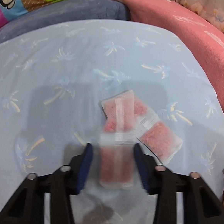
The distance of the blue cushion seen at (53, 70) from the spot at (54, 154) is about 0.130 metres.
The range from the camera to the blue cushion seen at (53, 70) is 0.169 metres.
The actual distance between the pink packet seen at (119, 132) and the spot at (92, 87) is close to 0.070 metres.
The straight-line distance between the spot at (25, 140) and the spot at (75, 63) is 0.137 metres.
